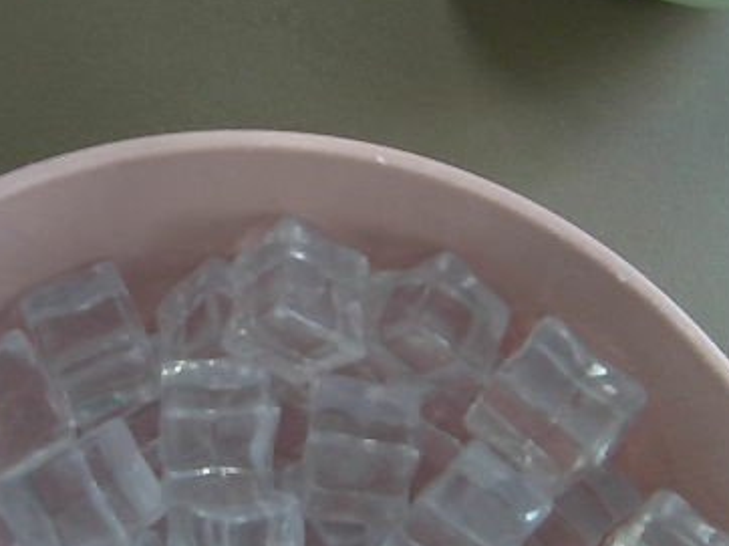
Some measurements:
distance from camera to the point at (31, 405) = 17.5 centimetres
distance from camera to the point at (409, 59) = 28.7 centimetres
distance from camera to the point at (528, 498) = 17.5 centimetres
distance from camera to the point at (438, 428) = 18.2 centimetres
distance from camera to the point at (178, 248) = 17.8 centimetres
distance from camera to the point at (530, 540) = 17.9 centimetres
